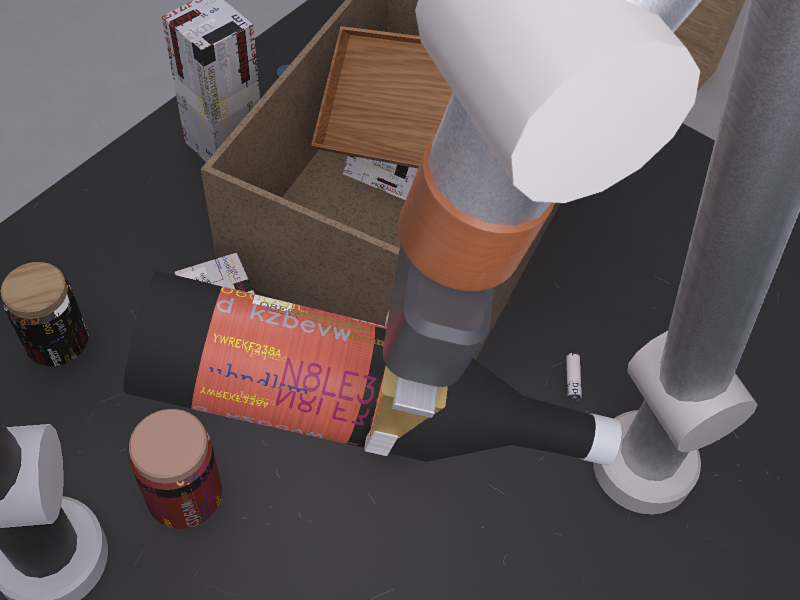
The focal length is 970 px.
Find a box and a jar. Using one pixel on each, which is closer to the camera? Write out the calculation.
Box: at (211, 70), depth ≈ 103.3 cm
Jar: at (44, 313), depth ≈ 92.7 cm
Compare the depths: 92.7 < 103.3
Answer: jar
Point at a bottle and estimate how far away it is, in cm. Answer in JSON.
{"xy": [326, 377], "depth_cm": 55.8}
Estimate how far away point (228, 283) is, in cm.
97.5
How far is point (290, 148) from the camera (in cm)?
110.6
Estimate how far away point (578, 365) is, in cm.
102.0
